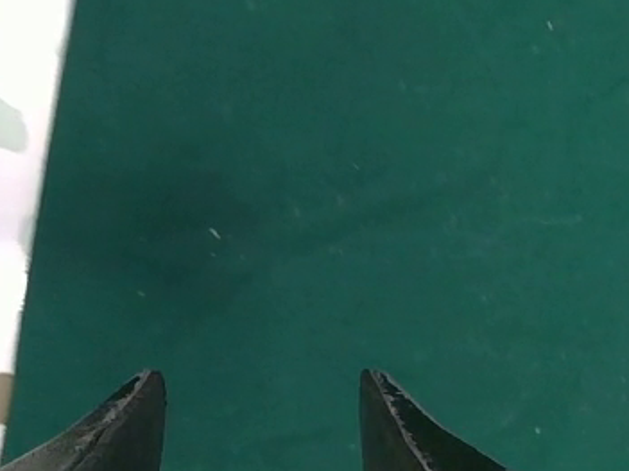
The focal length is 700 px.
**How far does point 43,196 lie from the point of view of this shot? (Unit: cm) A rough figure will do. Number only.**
18

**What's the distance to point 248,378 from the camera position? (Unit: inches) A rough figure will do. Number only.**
8

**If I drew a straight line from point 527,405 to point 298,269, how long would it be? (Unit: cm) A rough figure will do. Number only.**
10

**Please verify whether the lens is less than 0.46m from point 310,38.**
Yes

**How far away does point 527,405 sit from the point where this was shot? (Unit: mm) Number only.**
239

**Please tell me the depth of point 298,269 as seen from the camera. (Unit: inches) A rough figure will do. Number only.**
8

